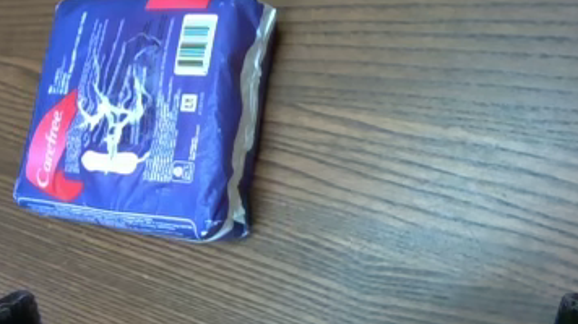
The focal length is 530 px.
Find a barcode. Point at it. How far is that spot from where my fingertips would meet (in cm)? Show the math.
Where the fingertips would meet: pixel (292, 321), depth ~ 9.5 cm
Barcode: pixel (198, 23), depth ~ 26.7 cm
Forward = object depth - fingertip depth = 26.7 - 9.5 = 17.2 cm
Right of the fingertips ~ -4.8 cm
Down from the fingertips ~ -8.8 cm
Total distance = sqrt(forward**2 + right**2 + down**2) = sqrt(17.2**2 + (-4.8)**2 + (-8.8)**2) = 19.9 cm
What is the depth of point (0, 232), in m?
0.351
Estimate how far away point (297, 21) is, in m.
0.314
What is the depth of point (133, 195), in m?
0.258
